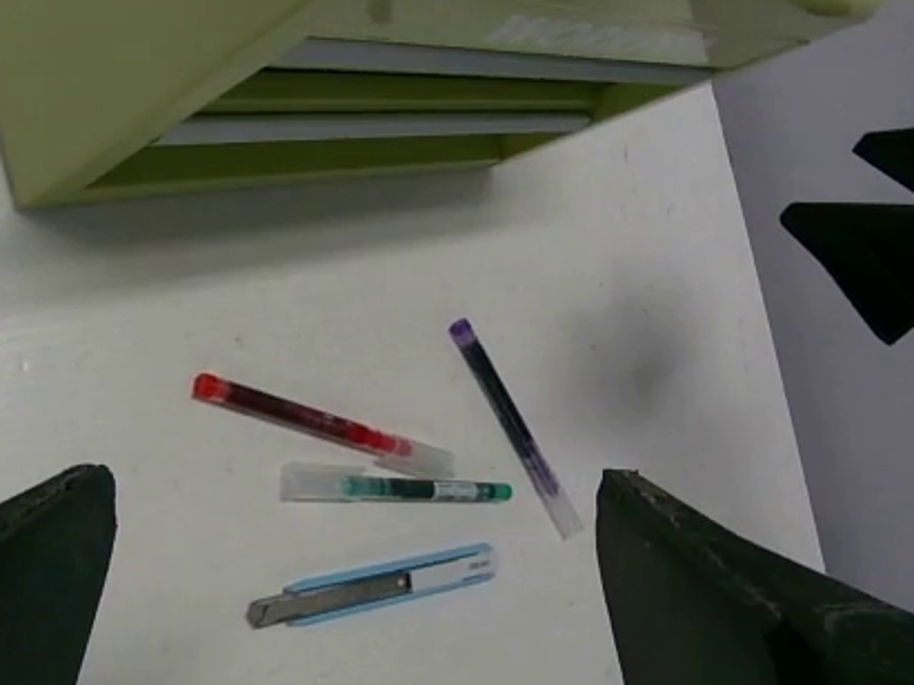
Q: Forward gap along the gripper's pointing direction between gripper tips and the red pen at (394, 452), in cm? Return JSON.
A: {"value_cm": 15.4}
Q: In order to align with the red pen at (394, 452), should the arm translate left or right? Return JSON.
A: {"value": "right"}
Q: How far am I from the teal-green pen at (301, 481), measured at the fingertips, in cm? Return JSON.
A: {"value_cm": 22.4}
